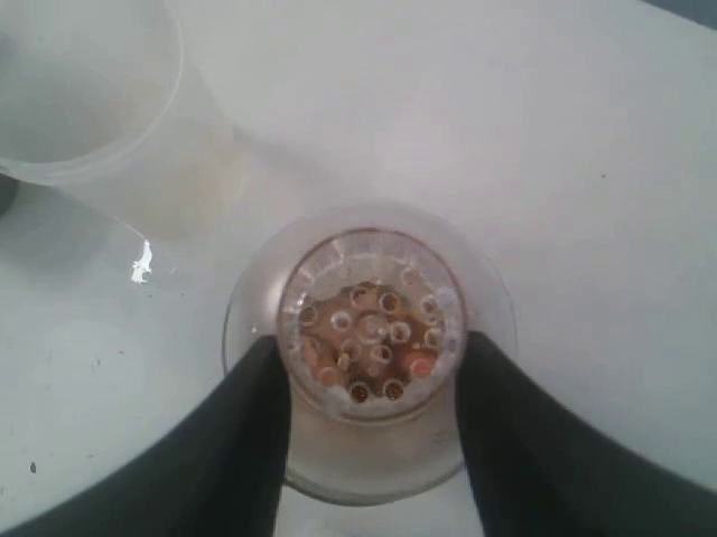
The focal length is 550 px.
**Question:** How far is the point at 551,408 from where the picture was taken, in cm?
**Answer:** Approx. 8.6 centimetres.

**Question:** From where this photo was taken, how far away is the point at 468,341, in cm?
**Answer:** Approx. 11.1 centimetres.

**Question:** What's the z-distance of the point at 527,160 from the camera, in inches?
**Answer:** Approx. 14.1 inches.

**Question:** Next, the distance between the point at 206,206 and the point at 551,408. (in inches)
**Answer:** Approx. 10.6 inches.

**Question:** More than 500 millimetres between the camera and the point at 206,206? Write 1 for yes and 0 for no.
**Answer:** 0

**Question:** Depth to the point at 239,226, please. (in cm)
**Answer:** Approx. 34.8 centimetres.

